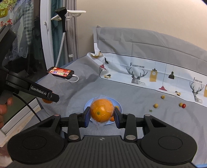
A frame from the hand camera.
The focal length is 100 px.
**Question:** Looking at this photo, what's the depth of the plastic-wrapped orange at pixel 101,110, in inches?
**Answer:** 4.8

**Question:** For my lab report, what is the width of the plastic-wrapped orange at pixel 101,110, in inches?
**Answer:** 1.2

